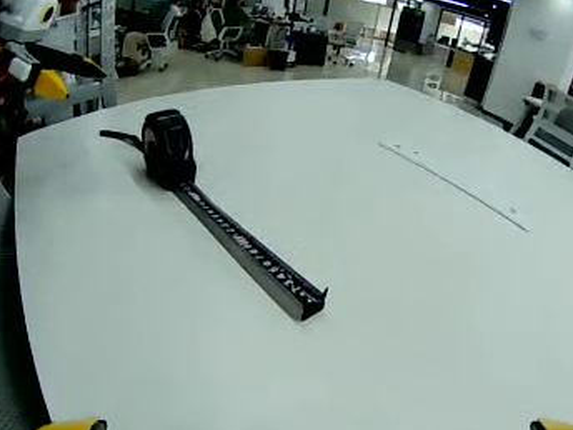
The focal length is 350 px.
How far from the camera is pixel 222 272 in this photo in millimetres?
309

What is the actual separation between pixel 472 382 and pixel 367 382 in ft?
0.30

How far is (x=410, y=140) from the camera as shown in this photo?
2.192 feet

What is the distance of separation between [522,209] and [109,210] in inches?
24.21

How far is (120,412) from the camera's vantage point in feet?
0.61

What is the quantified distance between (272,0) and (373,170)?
6.46 metres

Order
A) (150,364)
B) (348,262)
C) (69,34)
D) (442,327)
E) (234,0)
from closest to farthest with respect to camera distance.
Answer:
1. (150,364)
2. (442,327)
3. (348,262)
4. (69,34)
5. (234,0)

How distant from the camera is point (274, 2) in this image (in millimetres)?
5667

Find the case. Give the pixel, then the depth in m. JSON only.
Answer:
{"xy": [169, 147], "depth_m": 0.392}

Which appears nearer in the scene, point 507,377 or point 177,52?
point 507,377

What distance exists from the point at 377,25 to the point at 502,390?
22.138 feet

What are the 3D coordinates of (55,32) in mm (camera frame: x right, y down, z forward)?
(-852, -706, 976)

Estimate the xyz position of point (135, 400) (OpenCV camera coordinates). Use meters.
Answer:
(-0.103, 0.120, 0.197)

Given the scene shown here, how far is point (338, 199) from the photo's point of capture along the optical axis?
0.44m

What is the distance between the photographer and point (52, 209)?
14.41 inches

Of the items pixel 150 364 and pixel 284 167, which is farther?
pixel 284 167

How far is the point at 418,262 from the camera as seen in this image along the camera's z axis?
0.35 metres

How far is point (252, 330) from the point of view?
0.26 meters
